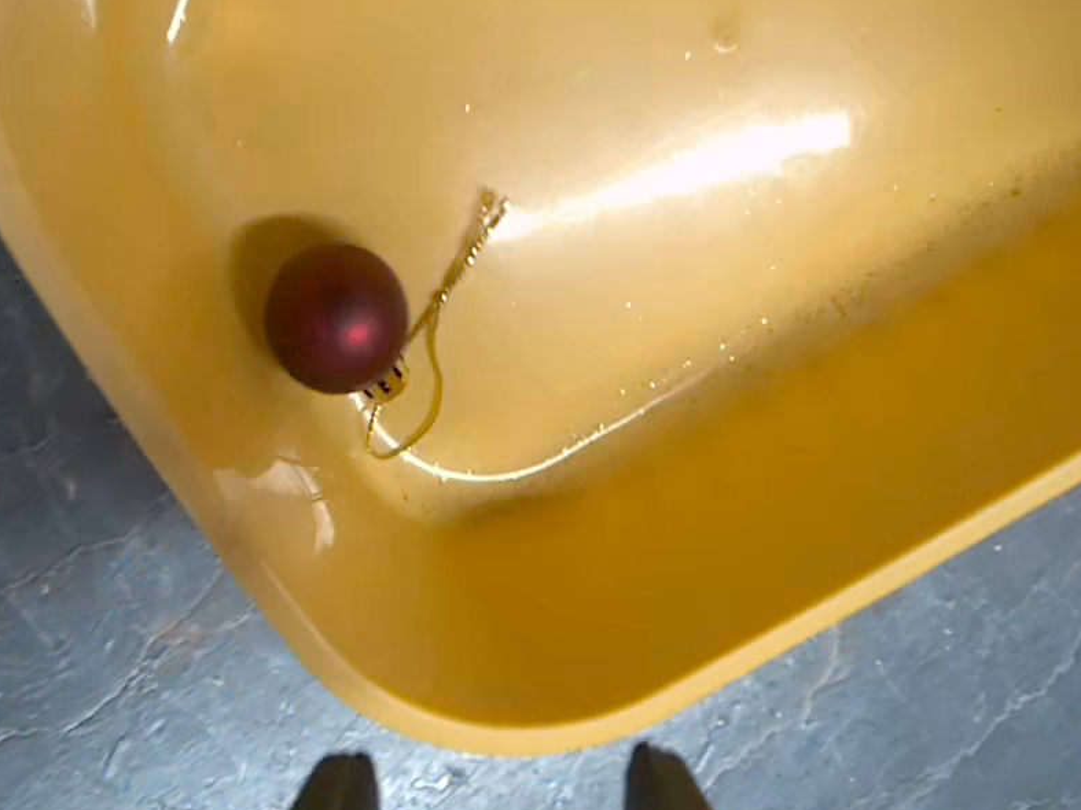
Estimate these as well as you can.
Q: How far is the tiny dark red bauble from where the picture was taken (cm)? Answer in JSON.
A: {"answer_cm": 17.2}
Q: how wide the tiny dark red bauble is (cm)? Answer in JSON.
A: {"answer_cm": 2.7}
